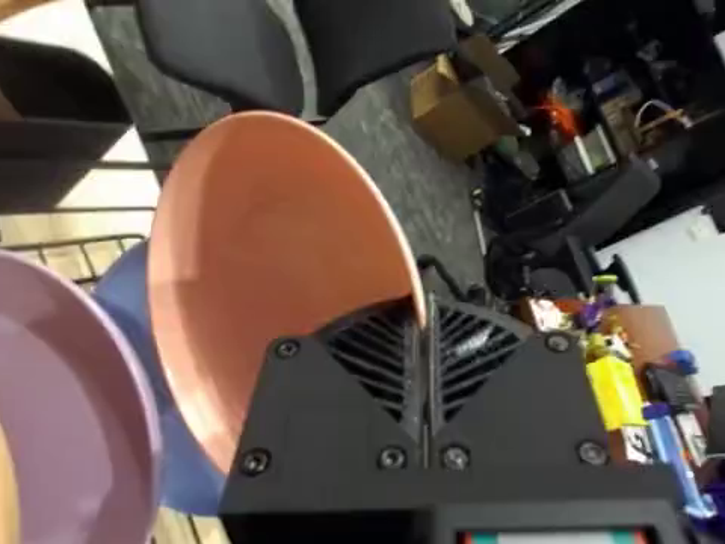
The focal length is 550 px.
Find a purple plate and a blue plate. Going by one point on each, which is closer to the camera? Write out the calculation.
Purple plate: at (46, 349), depth ≈ 25.0 cm
Blue plate: at (194, 481), depth ≈ 30.6 cm
Depths: 25.0 < 30.6
Closer to the camera: purple plate
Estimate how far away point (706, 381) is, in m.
2.764
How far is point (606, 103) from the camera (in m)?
3.478
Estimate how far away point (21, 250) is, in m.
0.361
